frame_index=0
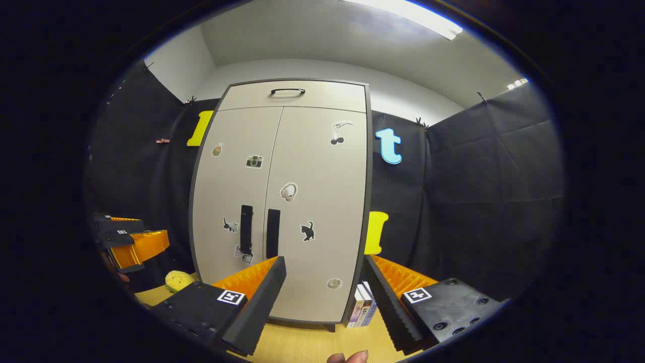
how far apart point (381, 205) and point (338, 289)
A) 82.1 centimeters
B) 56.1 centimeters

B)

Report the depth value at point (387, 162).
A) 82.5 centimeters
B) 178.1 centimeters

A)

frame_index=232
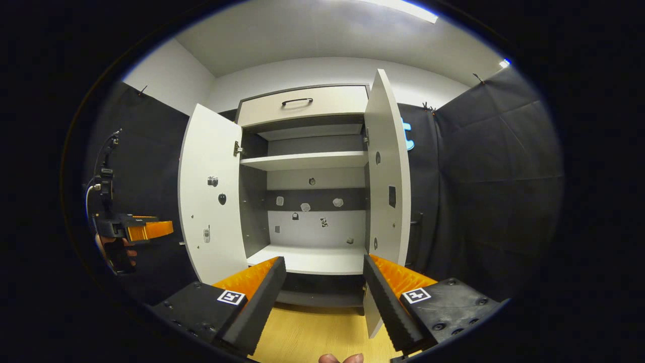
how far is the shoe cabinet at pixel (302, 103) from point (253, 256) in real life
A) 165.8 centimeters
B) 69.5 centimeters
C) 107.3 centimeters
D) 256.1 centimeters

B)

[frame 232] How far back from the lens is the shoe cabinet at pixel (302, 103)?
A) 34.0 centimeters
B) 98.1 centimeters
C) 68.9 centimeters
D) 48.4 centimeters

D)

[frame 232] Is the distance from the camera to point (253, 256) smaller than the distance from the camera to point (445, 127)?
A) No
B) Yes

B)

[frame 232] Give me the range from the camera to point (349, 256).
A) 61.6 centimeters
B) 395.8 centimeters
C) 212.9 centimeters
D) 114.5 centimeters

A)

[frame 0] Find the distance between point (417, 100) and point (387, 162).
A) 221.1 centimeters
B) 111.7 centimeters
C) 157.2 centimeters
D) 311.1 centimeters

B)

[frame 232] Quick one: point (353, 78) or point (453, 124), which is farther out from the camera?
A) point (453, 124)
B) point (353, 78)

B)

